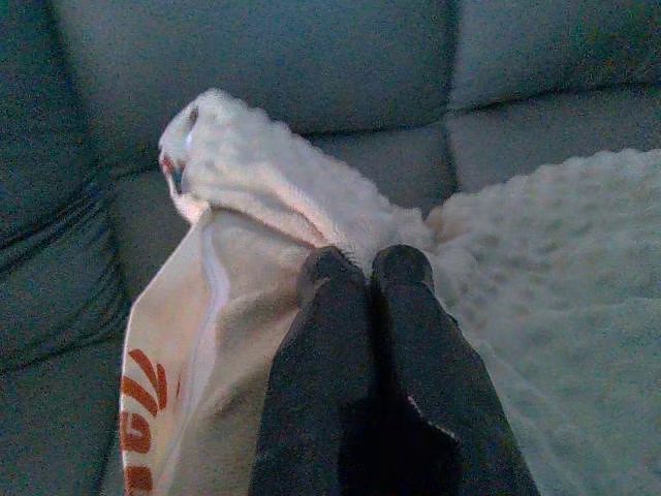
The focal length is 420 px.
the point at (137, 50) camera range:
0.509 metres
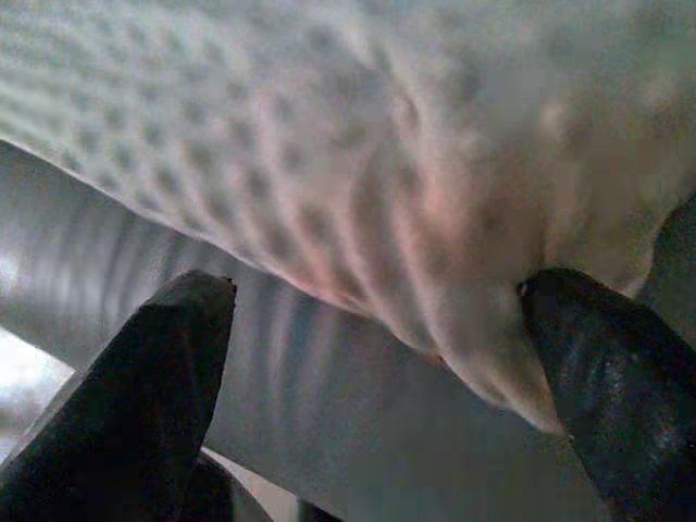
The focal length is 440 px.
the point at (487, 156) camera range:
0.087 metres
